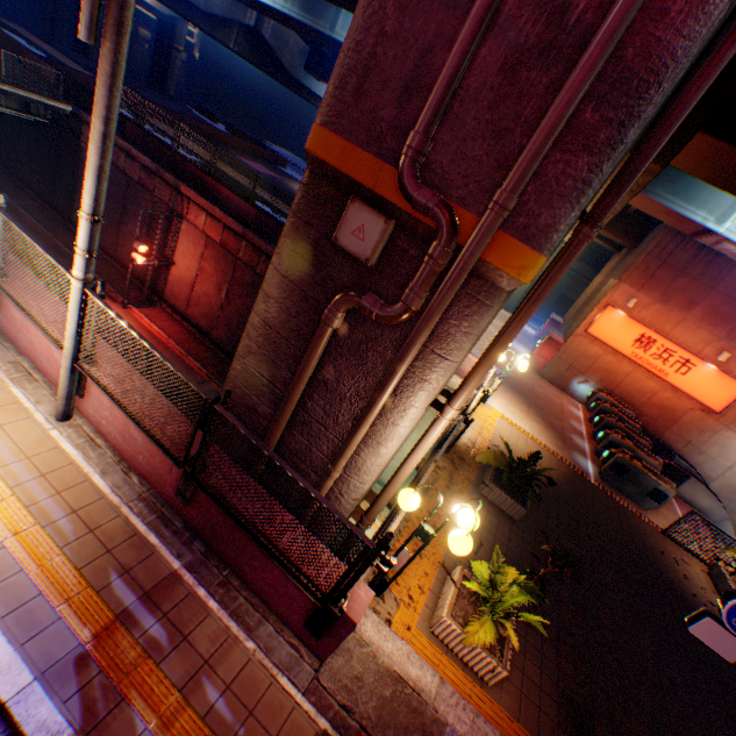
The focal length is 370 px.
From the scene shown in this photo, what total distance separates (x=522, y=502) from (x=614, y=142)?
728 cm

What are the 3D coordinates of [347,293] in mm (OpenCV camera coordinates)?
(-255, -909, 4560)

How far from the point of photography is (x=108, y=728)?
335cm

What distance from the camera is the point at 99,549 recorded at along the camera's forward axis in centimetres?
442

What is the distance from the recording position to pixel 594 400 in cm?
1874

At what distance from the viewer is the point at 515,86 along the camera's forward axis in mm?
3542

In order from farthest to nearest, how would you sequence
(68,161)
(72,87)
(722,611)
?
(68,161) > (72,87) > (722,611)

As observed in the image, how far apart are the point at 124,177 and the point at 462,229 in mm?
21992

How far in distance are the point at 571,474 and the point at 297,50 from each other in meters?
29.5

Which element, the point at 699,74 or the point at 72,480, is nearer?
the point at 699,74

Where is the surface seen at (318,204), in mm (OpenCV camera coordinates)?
(-641, -2105, 4793)

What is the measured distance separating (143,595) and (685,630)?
10837 mm

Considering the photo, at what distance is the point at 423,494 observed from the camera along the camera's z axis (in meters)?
7.04

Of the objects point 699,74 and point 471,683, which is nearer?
point 699,74

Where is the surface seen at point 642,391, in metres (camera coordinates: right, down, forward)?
(13.52, 1.15, 18.30)

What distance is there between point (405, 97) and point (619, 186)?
240cm

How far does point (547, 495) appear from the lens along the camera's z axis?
10.1 meters

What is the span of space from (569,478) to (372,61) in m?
11.9

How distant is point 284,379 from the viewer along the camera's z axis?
18.8 feet

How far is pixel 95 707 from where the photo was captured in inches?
134

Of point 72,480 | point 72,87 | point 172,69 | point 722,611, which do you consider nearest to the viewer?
point 722,611

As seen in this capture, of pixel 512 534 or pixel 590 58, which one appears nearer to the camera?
pixel 590 58

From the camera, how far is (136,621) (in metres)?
4.04
